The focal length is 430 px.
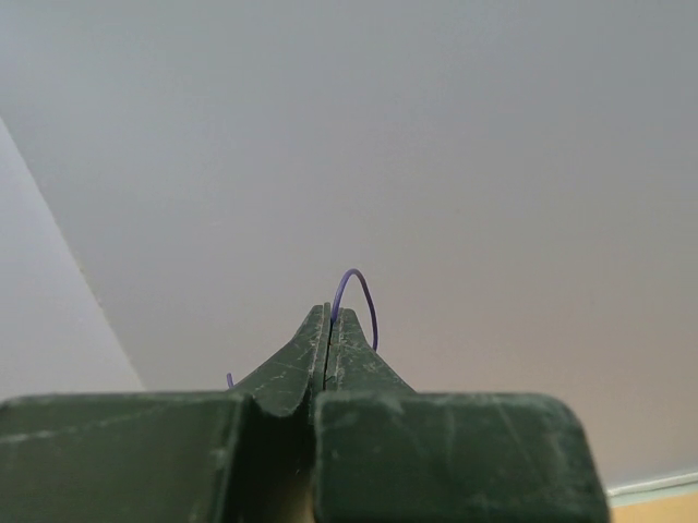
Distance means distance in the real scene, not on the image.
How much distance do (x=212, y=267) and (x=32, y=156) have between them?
0.236 metres

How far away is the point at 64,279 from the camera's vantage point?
0.500 meters

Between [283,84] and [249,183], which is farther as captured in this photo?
[249,183]

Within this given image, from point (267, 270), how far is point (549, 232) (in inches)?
14.18

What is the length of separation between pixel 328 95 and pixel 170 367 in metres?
0.429

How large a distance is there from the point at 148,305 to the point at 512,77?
526 mm

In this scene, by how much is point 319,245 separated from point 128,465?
1.670 feet

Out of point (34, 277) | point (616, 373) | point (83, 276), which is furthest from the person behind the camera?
point (616, 373)

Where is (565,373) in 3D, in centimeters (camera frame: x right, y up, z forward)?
(30.4, -15.1, 60.4)

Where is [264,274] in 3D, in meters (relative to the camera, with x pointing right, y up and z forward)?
(-0.113, -0.008, 0.550)

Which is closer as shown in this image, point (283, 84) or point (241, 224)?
point (283, 84)

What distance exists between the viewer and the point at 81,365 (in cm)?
51.0

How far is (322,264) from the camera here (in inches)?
21.52

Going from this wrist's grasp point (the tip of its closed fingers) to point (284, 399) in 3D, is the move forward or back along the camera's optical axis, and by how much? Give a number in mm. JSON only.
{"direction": "back", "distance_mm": 77}

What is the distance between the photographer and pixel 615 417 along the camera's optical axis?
626mm

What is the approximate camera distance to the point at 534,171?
50.8 centimetres

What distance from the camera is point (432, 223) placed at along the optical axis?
529 millimetres

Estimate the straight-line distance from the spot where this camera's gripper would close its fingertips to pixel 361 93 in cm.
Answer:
38.8

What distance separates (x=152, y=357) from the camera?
596 millimetres

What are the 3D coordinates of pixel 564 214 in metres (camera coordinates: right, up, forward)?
(0.264, 0.067, 0.527)

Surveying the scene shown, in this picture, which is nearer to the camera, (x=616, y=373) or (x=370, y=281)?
(x=370, y=281)

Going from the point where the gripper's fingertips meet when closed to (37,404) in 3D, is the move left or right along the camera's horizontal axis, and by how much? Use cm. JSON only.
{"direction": "left", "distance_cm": 1.9}

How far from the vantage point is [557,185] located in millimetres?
515

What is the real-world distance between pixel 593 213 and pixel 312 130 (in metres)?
0.360

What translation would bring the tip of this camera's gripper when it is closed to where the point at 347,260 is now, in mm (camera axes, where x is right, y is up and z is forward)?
(0, 25, 396)

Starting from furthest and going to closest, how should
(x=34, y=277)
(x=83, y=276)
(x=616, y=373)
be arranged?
(x=616, y=373)
(x=83, y=276)
(x=34, y=277)

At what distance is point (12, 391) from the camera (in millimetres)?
421
